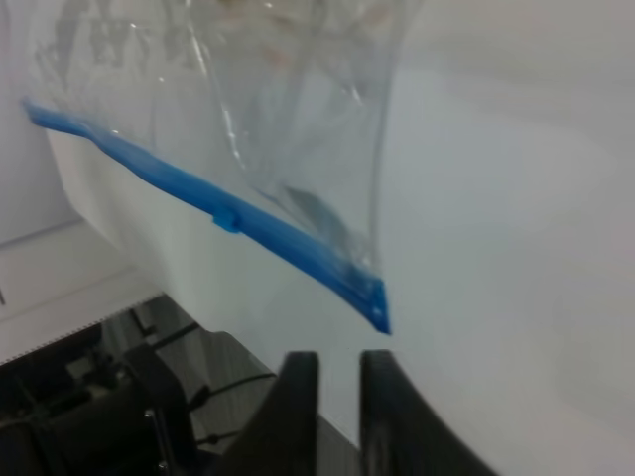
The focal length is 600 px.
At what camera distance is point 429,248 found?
0.256 meters

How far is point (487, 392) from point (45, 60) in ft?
2.159

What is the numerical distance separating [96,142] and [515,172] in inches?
18.68

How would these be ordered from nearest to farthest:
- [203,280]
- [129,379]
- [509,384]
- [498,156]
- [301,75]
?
[498,156]
[509,384]
[301,75]
[203,280]
[129,379]

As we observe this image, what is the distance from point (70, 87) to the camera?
593 millimetres

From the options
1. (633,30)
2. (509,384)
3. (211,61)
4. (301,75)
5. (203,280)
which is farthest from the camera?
(203,280)

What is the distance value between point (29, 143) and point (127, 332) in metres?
2.930

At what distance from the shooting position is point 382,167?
0.858ft

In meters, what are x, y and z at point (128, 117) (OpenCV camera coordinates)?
(-0.153, -0.102, 0.493)

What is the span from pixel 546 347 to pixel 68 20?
485 mm

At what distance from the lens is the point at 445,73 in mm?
216

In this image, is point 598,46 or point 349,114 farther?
point 349,114

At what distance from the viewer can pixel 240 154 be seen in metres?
0.361

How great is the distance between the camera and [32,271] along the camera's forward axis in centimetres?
127.4

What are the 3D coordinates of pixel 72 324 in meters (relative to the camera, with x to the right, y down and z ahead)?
(-0.561, 0.192, 1.395)

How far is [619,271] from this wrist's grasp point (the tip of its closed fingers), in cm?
11.6

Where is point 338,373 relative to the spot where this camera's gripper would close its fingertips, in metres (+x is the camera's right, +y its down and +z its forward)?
(0.009, 0.049, 0.240)

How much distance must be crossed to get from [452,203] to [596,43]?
0.267 feet

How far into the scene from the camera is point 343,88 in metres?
0.263

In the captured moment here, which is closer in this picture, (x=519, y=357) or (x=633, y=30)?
(x=633, y=30)

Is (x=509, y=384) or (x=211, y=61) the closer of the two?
(x=509, y=384)

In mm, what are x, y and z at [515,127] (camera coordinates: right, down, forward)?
(67, -38, 201)

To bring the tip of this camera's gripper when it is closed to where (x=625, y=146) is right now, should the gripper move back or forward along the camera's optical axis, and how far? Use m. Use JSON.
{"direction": "forward", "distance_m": 0.054}

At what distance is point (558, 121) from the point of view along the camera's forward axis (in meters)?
0.188

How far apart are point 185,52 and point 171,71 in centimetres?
3.2

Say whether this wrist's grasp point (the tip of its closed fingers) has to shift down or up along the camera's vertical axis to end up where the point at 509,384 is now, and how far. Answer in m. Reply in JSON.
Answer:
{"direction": "down", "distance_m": 0.028}

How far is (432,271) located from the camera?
0.850 ft
